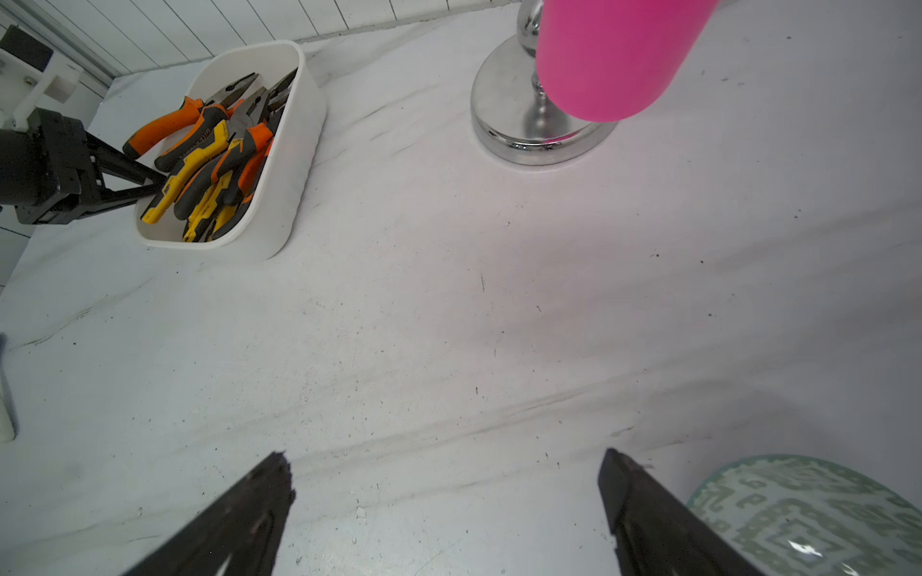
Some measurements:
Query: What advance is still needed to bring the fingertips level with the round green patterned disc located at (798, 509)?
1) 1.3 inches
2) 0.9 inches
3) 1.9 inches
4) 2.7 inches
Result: 3
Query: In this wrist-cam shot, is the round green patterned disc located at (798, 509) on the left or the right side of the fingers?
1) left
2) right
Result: 2
